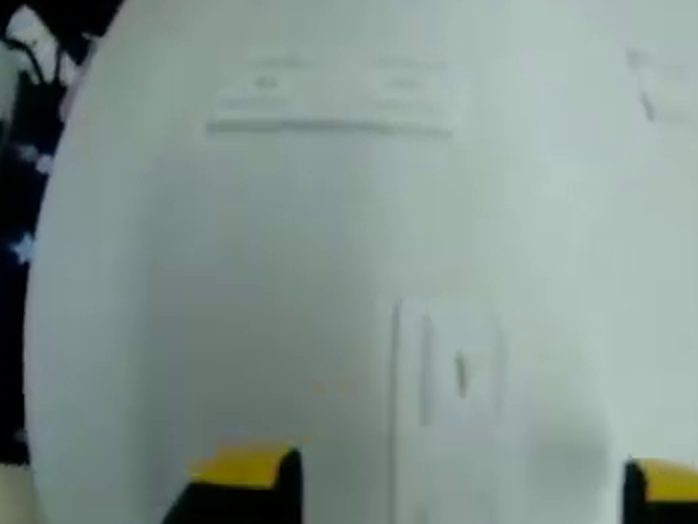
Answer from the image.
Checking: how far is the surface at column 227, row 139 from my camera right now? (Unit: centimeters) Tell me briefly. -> Depth: 16.3 cm.
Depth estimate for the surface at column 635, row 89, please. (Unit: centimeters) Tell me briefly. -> About 13.5 cm.
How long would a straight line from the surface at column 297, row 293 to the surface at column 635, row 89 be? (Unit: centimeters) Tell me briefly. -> 15.8 cm
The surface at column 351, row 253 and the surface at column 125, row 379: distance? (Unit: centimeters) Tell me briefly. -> ~10.6 cm
